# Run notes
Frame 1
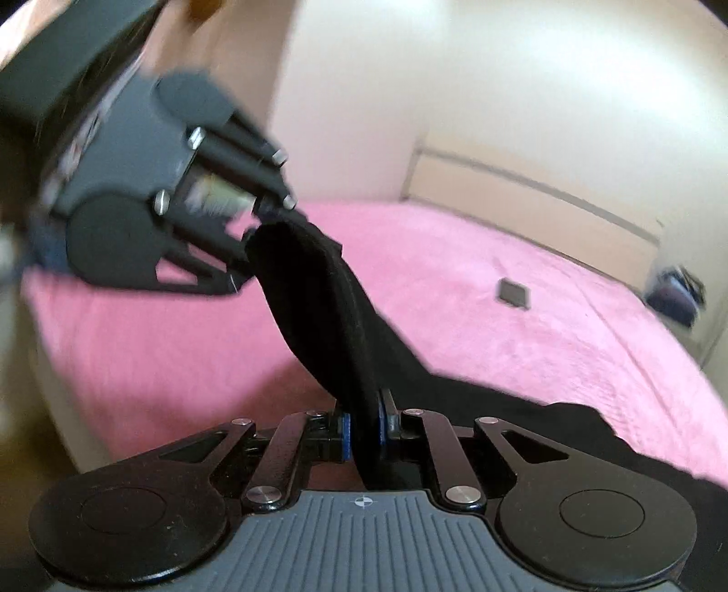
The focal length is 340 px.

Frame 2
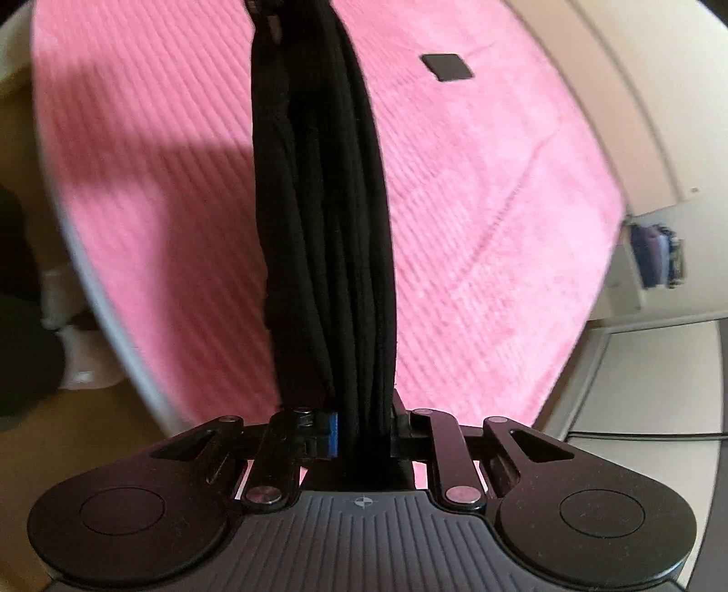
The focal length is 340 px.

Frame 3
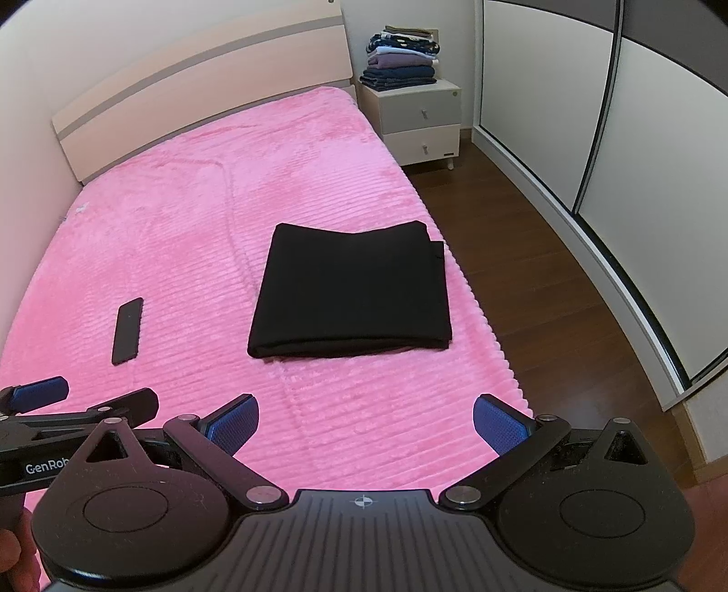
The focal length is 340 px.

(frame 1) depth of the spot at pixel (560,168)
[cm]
149
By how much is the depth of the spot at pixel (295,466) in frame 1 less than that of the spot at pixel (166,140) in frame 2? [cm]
16
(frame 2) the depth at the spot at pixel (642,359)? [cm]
141
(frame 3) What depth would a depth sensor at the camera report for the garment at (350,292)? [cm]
57
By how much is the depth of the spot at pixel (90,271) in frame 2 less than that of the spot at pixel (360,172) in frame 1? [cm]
126
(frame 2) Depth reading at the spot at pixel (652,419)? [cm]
110
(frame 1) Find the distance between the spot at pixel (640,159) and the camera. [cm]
127
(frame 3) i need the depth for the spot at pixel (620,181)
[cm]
87
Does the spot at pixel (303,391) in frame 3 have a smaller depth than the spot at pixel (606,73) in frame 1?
yes
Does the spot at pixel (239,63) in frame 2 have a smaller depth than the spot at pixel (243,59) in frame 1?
yes
